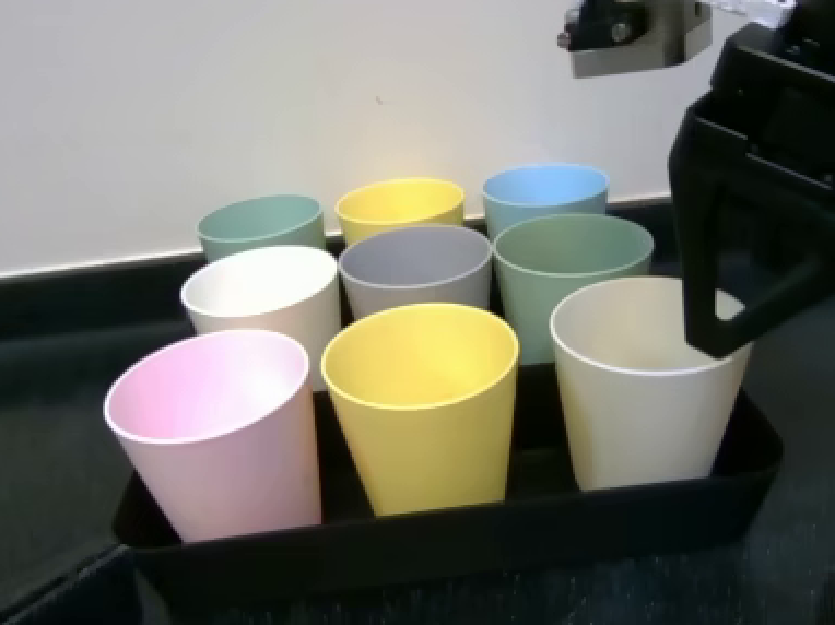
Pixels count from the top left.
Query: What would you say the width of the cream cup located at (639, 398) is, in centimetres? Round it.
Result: It's about 7 cm across.
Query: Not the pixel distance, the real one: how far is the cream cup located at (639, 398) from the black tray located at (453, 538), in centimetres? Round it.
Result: They're about 9 cm apart.
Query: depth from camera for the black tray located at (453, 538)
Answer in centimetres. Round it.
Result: About 27 cm.
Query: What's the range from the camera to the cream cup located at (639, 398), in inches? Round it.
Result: Roughly 10 in.
